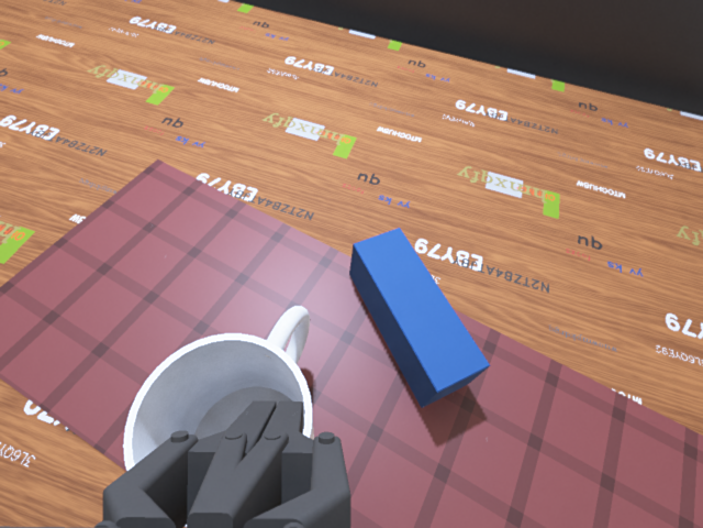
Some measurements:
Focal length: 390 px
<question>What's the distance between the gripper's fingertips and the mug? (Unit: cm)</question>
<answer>Around 10.3 cm.</answer>
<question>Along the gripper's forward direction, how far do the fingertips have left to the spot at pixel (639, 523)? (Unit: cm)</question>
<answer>Around 9.0 cm.</answer>
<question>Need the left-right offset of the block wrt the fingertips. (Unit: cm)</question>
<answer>Right: 6.8 cm.</answer>
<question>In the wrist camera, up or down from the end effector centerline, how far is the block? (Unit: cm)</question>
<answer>Up: 2.6 cm.</answer>
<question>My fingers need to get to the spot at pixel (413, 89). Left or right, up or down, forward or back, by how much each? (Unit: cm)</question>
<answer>Right: 9.9 cm, up: 26.0 cm, forward: 30.6 cm.</answer>
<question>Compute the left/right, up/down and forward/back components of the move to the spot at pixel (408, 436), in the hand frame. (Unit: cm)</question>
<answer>Right: 6.4 cm, down: 5.1 cm, forward: 10.7 cm.</answer>
